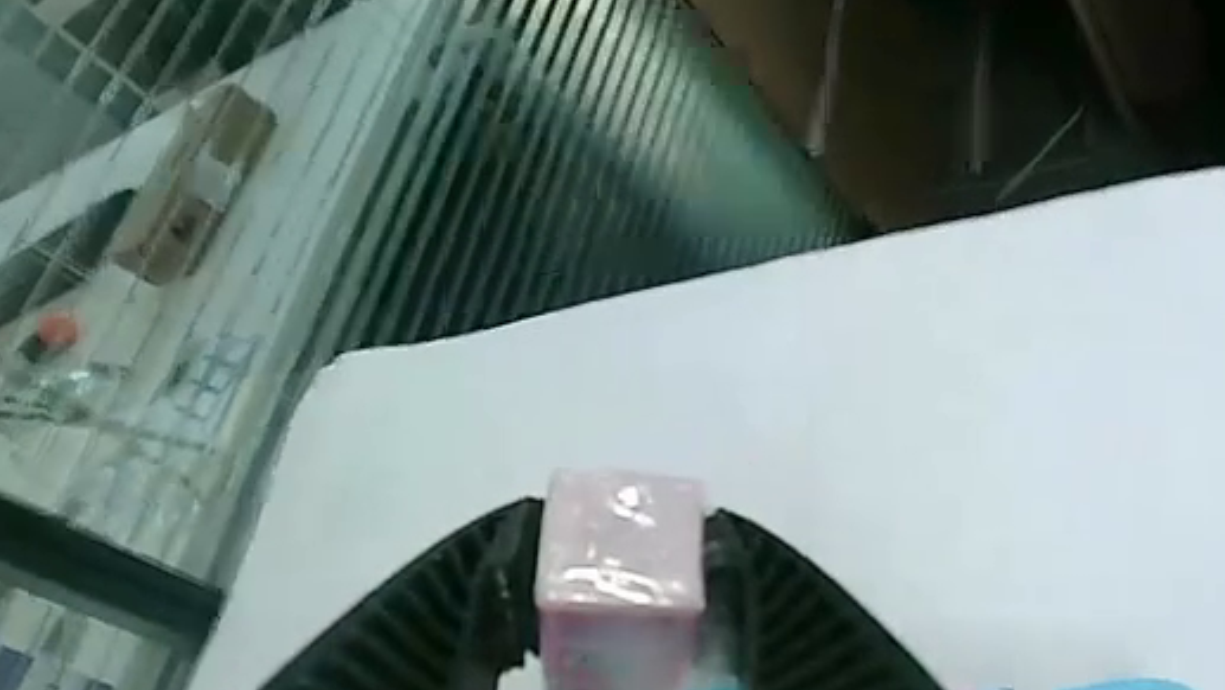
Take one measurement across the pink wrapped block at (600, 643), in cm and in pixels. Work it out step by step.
Actual size ≈ 1.9 cm
Endpoints: (539, 643), (697, 643)
Size in pixels = 697 − 539 = 158 px
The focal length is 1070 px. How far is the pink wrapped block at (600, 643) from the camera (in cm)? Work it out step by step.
Distance = focal length × actual size / size in pixels = 1070 × 1.9 / 158 = 12.9 cm
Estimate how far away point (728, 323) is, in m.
0.535
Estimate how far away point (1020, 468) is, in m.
0.401
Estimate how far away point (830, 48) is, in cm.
155.7
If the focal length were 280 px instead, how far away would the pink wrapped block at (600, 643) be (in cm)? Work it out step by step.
Distance = focal length × actual size / size in pixels = 280 × 1.9 / 158 = 3.4 cm
